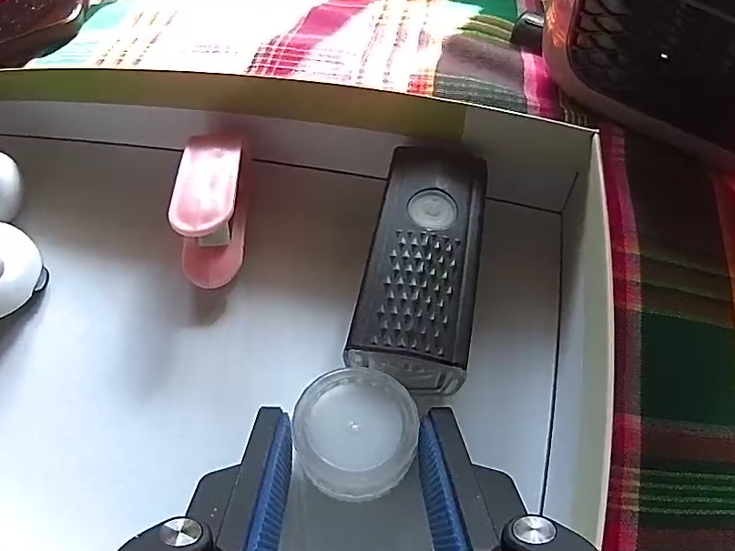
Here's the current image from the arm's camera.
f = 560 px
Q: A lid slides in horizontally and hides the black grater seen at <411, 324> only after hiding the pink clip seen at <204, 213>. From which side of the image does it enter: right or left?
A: left
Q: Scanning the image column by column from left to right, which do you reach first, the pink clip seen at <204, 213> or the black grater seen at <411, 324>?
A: the pink clip
